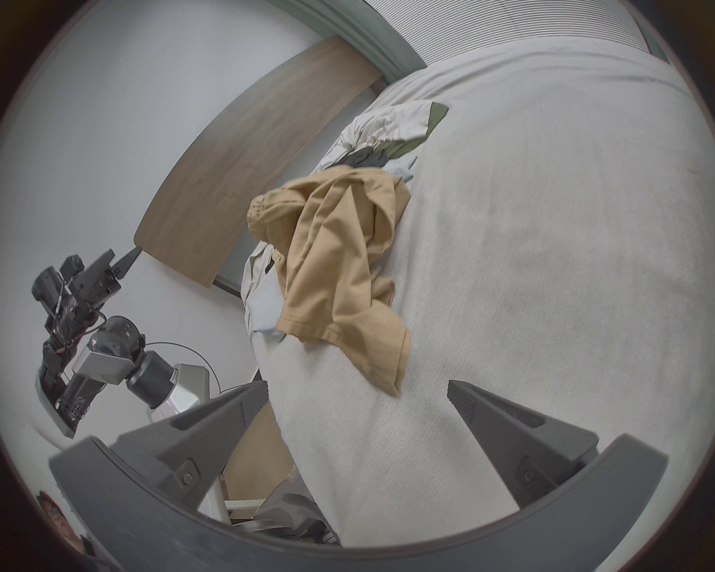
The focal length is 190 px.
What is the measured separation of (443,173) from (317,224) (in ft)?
0.559

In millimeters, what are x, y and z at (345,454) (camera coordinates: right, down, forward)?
(-11, 148, 137)

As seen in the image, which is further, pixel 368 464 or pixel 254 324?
pixel 254 324

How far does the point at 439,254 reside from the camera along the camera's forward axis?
17.1 cm

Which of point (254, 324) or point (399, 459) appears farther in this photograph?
point (254, 324)

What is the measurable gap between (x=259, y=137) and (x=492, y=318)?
3.146 feet

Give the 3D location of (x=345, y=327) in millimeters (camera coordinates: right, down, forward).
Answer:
(-10, 34, 161)

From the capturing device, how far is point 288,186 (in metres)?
0.222

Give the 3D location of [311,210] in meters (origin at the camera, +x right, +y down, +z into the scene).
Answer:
(-0.051, -0.084, 0.201)

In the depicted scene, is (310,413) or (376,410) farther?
(310,413)

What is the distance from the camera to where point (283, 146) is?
68.3cm

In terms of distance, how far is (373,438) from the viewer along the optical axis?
130 millimetres

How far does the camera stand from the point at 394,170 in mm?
262

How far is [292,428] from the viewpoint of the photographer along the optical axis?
0.641ft

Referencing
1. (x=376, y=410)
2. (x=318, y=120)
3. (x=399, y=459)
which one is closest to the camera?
(x=399, y=459)

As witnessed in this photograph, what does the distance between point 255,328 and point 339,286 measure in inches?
7.43

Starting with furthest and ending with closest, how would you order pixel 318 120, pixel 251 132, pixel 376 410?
1. pixel 318 120
2. pixel 251 132
3. pixel 376 410

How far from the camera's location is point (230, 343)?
0.852 m

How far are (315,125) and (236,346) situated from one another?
3.765ft

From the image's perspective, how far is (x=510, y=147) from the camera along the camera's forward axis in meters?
0.152

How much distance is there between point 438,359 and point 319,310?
0.120 meters

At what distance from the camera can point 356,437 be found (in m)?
0.139

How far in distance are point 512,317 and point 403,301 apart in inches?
3.61
